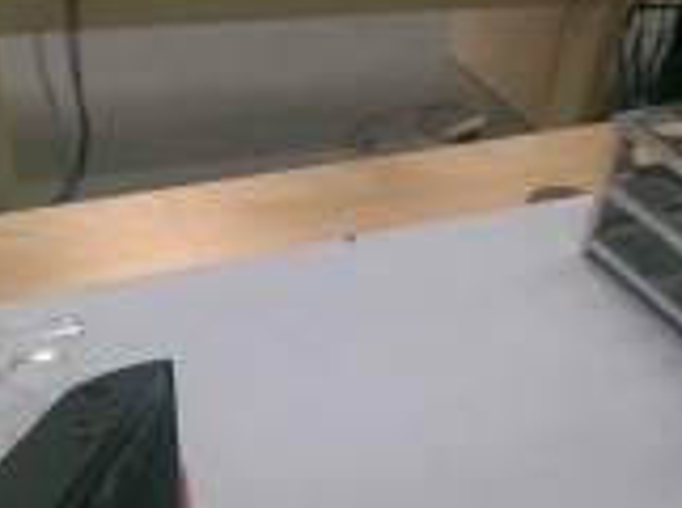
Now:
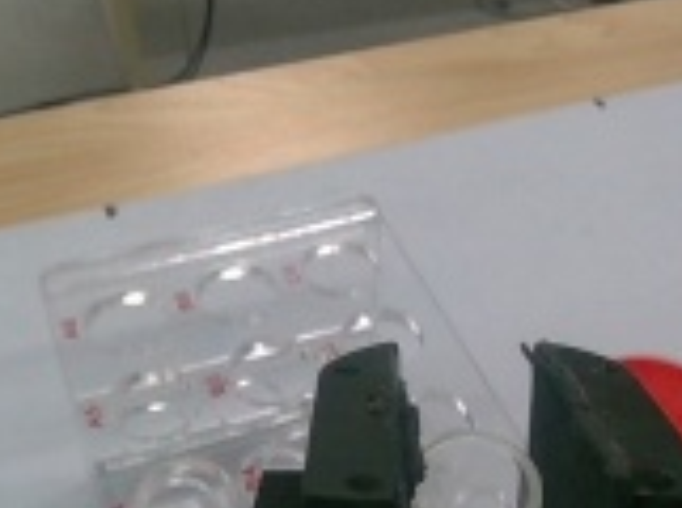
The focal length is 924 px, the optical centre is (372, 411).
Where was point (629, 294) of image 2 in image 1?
[348, 399]
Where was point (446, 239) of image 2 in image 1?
[197, 353]
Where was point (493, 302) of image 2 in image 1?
[229, 406]
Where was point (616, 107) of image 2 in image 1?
[364, 243]
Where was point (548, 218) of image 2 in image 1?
[289, 335]
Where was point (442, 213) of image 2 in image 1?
[198, 331]
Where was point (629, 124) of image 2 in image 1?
[373, 258]
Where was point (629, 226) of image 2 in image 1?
[358, 343]
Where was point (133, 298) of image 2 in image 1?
out of view
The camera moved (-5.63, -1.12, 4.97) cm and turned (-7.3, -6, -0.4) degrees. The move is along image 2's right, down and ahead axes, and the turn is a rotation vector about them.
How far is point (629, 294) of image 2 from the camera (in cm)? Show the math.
Same point in image 1: (348, 399)
Lens distortion: small
Without the rotation = (348, 399) rotated by (7.3, 6, 0.4) degrees = (446, 280)
Parallax in x = 446 - 629 = -183 px
Pixels from centre = 446 - 372 = 74 px
Depth = (focal length × move right - pixels from centre × move ahead) / parallax = (924 × (-5.63) - 74 × 4.97) / (-183) = (-5202.12 - 367.78) / (-183) = -5569.9 / (-183) = 30.4 cm
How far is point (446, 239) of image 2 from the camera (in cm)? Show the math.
Same point in image 1: (197, 353)
Lens distortion: small
Without the rotation = (197, 353) rotated by (7.3, 6, 0.4) degrees = (295, 234)
Parallax in x = 295 - 446 = -151 px
Pixels from centre = 295 - 372 = -77 px
Depth = (focal length × move right - pixels from centre × move ahead) / parallax = (924 × (-5.63) - (-77) × 4.97) / (-151) = (-5202.12 - (-382.69)) / (-151) = -4819.43 / (-151) = 31.9 cm
